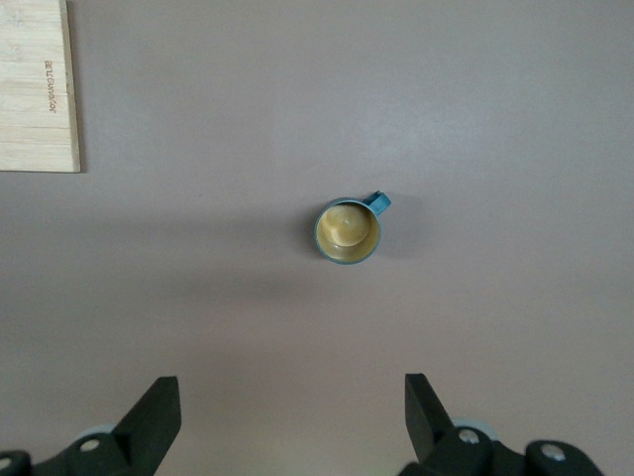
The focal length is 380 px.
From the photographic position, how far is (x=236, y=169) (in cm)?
57.0

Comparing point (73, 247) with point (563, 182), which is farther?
point (73, 247)

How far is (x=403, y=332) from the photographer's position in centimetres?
59.9

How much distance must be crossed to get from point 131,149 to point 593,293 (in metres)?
0.728

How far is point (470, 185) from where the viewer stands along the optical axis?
55.3 cm

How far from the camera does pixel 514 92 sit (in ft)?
1.726

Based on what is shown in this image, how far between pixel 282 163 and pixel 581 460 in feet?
1.685

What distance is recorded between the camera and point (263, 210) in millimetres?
579

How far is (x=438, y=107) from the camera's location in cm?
53.6

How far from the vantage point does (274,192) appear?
0.573 meters

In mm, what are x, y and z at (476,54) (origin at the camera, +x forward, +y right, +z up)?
(520, 216, 254)

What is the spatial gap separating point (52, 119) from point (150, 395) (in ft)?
1.911

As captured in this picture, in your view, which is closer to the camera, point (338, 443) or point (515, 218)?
point (515, 218)

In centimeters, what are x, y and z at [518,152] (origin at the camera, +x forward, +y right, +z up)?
(54.0, 28.2, 12.4)

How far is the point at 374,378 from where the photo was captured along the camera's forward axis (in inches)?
24.27

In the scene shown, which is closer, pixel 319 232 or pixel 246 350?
pixel 319 232

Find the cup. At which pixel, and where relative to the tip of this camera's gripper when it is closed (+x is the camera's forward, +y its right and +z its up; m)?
[348, 230], offset (0.404, 0.053, 0.073)

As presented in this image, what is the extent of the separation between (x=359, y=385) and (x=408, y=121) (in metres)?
0.416
